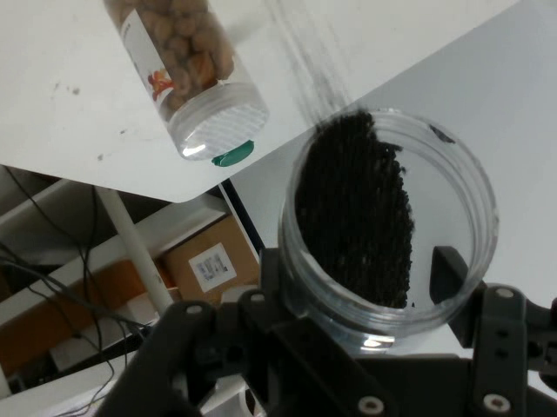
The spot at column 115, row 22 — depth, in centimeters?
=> 34.8 cm
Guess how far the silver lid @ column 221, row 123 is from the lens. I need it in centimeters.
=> 32.4 cm
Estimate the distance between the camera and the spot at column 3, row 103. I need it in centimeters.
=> 39.9 cm
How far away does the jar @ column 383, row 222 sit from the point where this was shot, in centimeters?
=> 18.8 cm
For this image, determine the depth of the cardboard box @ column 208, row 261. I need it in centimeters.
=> 131.4 cm
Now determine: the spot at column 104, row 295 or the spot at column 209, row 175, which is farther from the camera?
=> The spot at column 104, row 295
